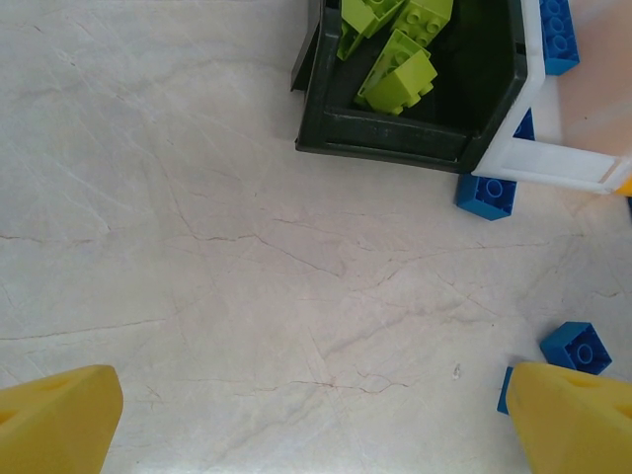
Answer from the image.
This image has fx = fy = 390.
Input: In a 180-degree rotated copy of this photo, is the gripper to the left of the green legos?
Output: no
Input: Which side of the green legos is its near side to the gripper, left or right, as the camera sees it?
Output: left
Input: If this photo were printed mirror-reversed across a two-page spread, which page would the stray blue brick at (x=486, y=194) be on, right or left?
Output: left
